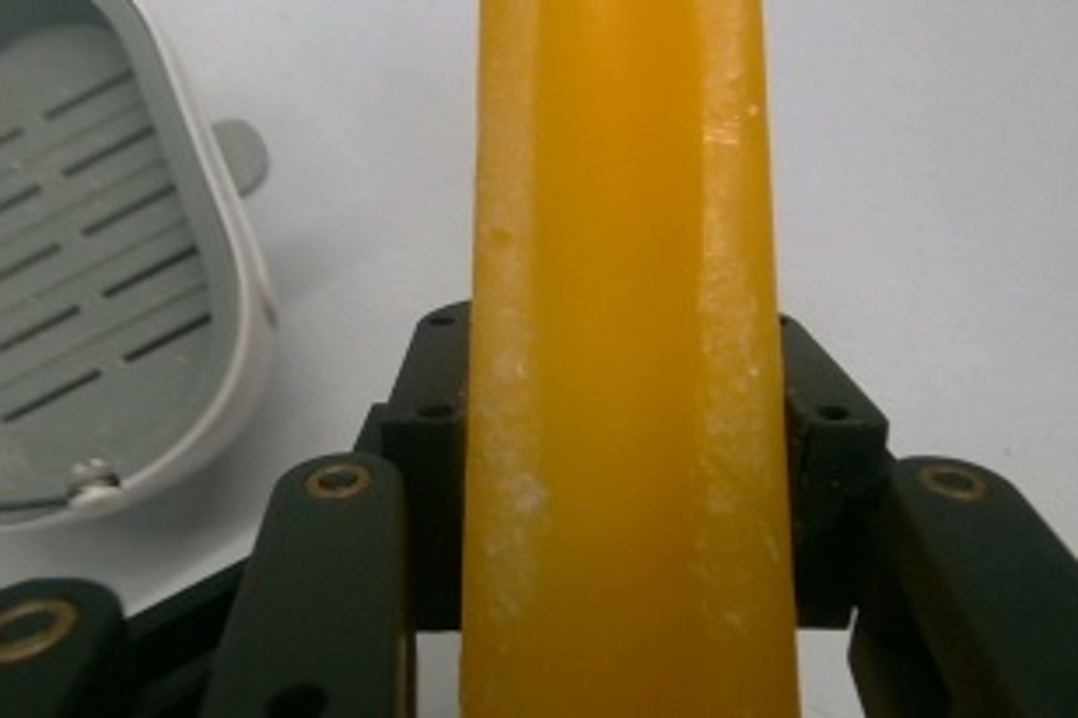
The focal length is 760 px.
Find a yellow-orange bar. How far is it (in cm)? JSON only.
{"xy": [628, 663], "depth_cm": 7.1}
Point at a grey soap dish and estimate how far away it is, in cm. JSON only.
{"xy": [50, 281], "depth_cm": 17.2}
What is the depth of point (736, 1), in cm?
8.6
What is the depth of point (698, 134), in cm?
8.2
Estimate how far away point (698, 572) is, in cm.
7.3
